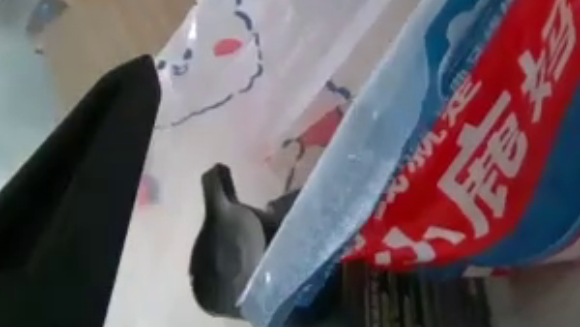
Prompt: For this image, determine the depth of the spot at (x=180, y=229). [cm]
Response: around 28.9 centimeters

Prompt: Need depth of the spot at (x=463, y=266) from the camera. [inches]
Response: around 8.1 inches

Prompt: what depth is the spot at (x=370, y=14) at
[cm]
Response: around 23.1 centimeters

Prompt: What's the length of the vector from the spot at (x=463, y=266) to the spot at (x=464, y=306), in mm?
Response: around 33 millimeters

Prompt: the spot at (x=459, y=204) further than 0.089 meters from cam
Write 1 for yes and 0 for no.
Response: 1

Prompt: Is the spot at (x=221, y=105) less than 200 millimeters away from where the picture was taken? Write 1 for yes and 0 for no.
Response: 0

